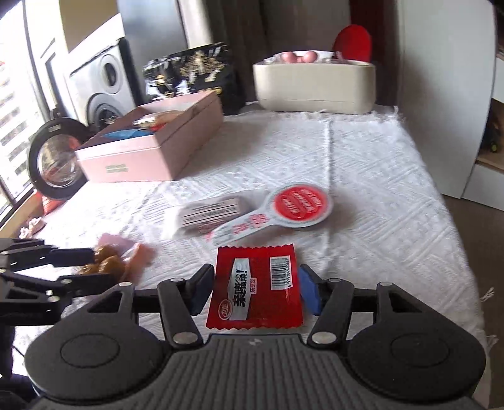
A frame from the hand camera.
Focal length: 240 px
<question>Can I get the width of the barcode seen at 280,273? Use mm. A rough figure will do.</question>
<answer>13</answer>
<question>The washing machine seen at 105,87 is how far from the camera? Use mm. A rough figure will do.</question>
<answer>773</answer>
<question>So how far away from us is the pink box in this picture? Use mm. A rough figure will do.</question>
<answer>270</answer>
